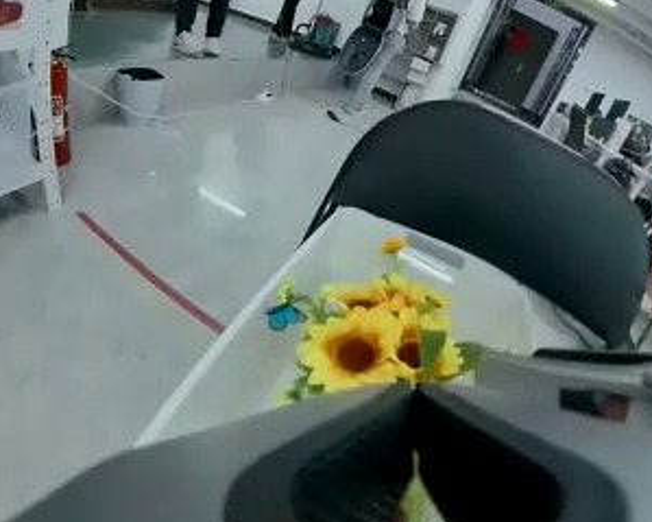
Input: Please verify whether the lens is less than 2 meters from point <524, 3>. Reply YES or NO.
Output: NO
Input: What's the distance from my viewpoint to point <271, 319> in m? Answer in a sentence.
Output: I'd say 0.277 meters.
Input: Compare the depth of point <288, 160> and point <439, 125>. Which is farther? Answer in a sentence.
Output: Point <288, 160> is the more distant one.
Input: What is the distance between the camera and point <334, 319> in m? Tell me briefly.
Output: Around 0.298 meters.
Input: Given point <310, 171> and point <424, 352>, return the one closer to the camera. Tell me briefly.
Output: Should be point <424, 352>.
